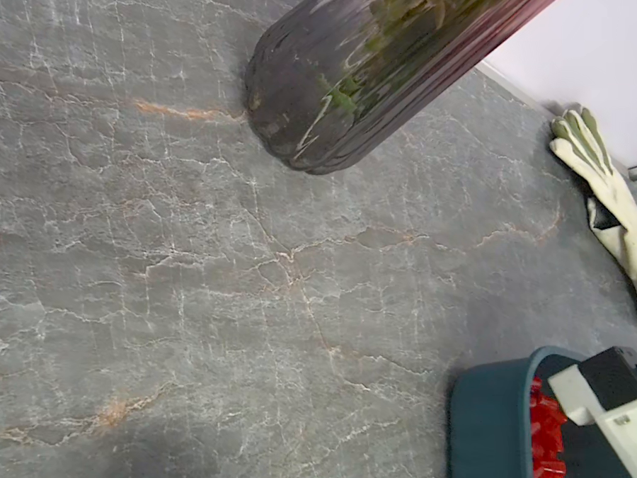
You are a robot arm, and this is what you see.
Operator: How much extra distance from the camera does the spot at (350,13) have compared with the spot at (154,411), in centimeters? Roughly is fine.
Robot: Roughly 4 centimeters
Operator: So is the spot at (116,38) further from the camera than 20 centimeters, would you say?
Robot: Yes
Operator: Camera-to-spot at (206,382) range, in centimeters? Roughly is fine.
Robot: Roughly 26 centimeters
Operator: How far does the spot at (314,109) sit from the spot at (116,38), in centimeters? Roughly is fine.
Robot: Roughly 13 centimeters
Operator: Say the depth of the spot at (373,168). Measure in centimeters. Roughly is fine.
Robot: Roughly 41 centimeters
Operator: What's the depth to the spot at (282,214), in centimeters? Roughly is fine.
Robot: Roughly 33 centimeters
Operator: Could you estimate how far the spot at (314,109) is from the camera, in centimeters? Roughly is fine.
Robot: Roughly 31 centimeters
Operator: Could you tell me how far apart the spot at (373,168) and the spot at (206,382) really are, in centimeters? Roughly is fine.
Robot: Roughly 22 centimeters
